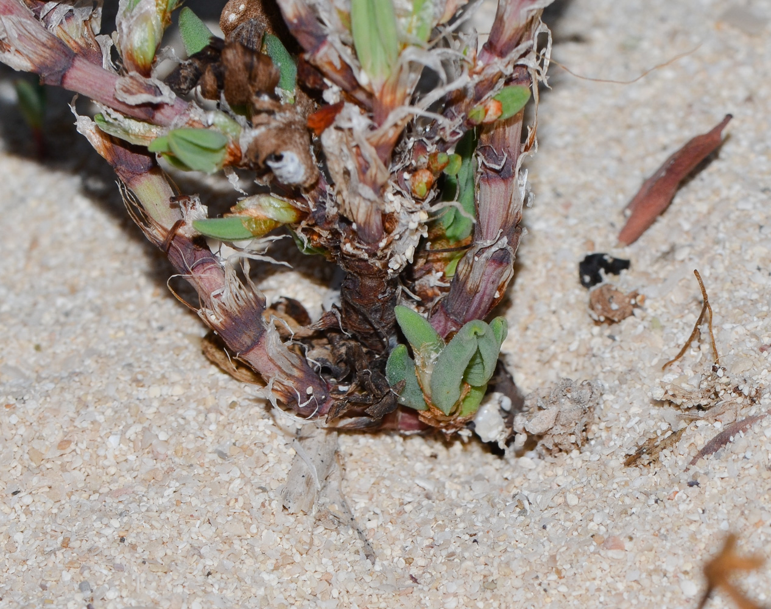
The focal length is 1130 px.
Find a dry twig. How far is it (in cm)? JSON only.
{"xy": [697, 324], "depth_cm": 11.2}
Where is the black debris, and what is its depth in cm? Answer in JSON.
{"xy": [597, 267], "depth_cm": 12.5}
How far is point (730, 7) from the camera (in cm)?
15.1
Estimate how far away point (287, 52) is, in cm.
10.5
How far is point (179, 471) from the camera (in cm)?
10.9
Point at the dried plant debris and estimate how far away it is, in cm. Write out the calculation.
Location: (667, 182)
Edge pixels: (618, 240), (728, 114)
Apparent span = √((728 − 618)² + (240 − 114)²) = 167 px
Real span ≈ 1.9 cm
Depth = focal length × real span ÷ apparent span = 1130 × 1.9 ÷ 167 = 12.9 cm
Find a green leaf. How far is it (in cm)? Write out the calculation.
Location: (461, 190)
Edge pixels: (454, 242), (469, 130)
Apparent span = √((469 − 454)² + (242 − 130)²) = 113 px
Real span ≈ 1.1 cm
Depth = focal length × real span ÷ apparent span = 1130 × 1.1 ÷ 113 = 11.0 cm
